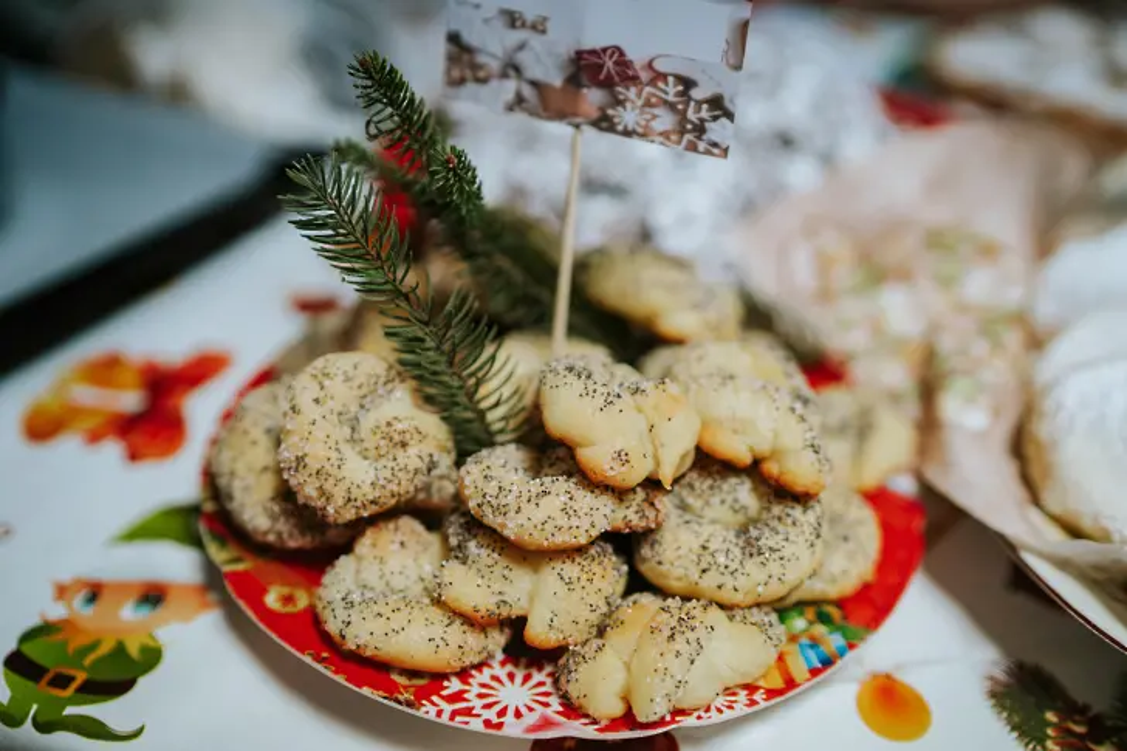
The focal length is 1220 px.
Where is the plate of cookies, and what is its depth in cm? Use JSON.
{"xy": [559, 530], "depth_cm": 35.2}
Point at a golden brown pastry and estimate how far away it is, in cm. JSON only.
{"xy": [667, 657], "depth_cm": 35.0}
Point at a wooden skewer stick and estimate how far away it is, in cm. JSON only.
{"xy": [567, 253], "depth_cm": 40.8}
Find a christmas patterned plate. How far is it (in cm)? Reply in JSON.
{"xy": [528, 677], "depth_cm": 37.1}
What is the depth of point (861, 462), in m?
0.45
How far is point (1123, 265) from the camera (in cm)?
51.4
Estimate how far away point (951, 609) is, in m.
0.43
